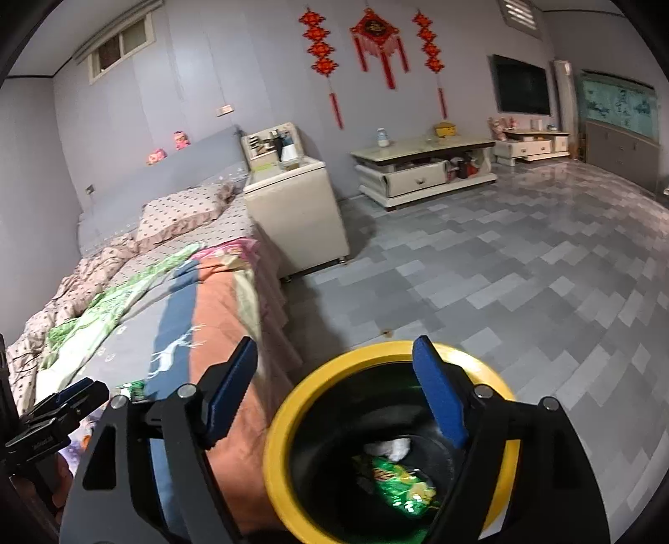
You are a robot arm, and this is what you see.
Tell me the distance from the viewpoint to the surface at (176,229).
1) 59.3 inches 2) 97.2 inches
1
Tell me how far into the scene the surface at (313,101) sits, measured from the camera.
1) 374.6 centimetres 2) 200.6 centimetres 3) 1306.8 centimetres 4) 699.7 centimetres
2
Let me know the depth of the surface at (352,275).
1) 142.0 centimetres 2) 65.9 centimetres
1
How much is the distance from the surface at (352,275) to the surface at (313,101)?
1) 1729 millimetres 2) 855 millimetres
1
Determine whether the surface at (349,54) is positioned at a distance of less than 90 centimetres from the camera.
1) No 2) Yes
1
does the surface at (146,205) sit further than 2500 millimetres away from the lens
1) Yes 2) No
2
